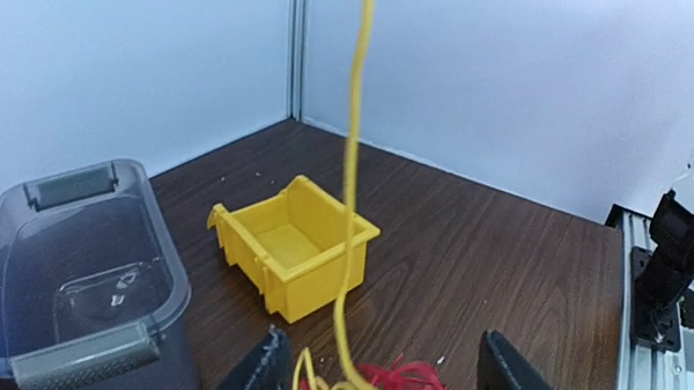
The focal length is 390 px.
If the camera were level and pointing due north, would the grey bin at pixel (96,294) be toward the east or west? West.
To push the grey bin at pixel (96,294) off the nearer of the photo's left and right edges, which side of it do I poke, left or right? Right.
